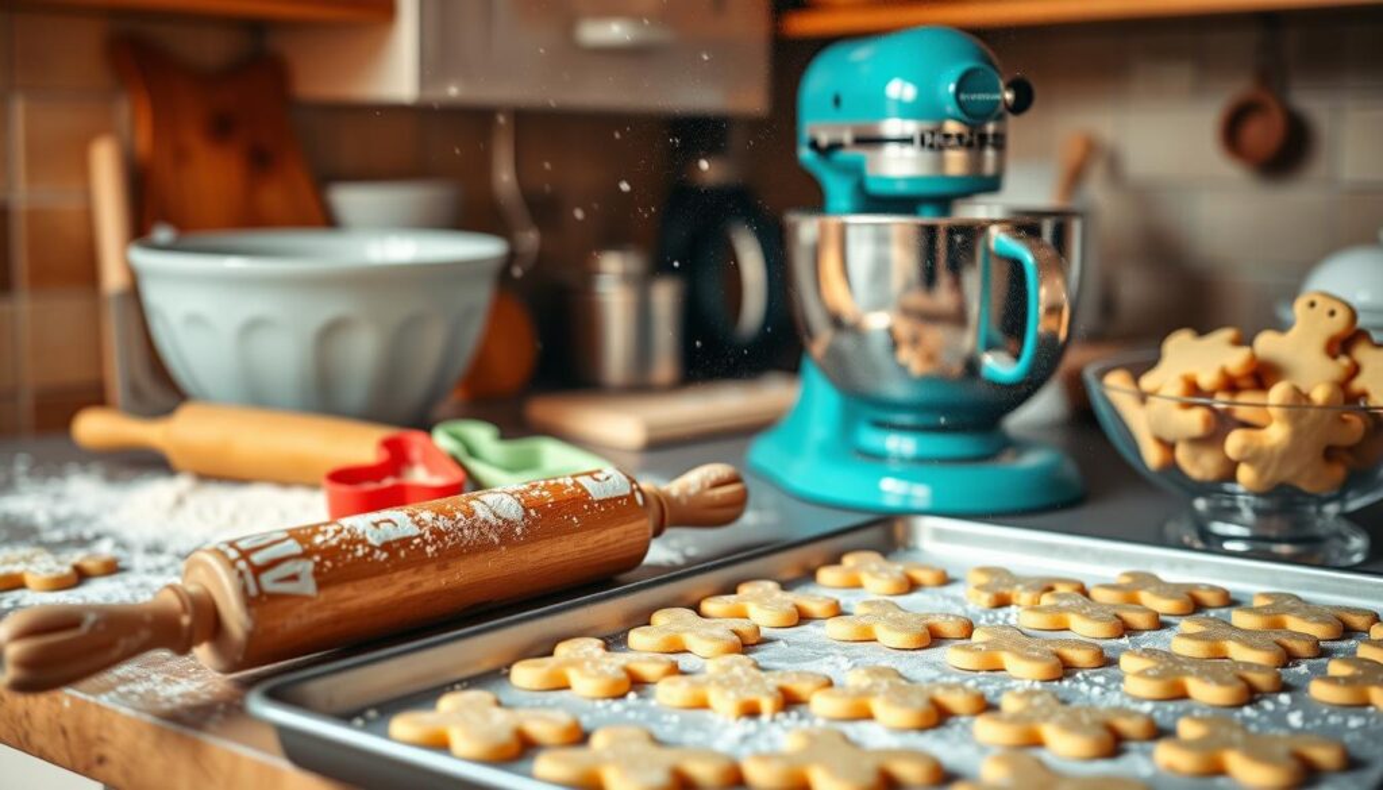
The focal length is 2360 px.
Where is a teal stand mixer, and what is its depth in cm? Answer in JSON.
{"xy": [919, 289], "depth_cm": 164.0}
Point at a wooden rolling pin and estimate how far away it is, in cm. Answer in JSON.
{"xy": [237, 440], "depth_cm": 170.4}
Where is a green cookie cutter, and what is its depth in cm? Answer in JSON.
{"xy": [509, 454], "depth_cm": 168.7}
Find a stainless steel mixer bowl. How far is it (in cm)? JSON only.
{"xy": [935, 305], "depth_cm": 164.3}
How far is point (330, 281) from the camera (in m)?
1.766
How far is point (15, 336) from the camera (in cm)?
200.9
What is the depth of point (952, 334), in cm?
165.0
